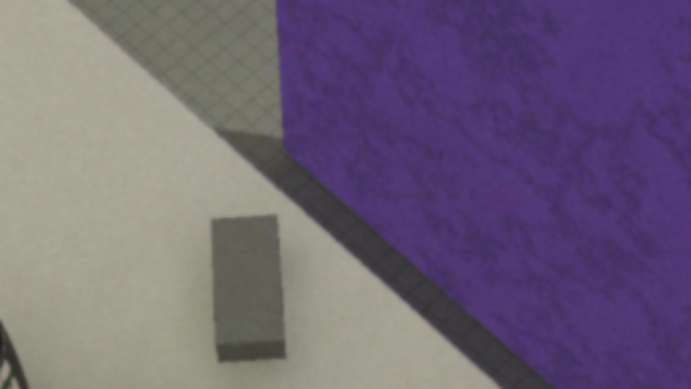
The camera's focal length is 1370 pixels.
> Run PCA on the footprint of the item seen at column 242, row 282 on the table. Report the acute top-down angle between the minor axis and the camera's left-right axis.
6°
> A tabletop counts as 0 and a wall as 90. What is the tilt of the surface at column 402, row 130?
90°
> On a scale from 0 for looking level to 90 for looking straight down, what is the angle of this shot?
60°
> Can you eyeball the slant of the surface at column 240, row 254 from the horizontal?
0°
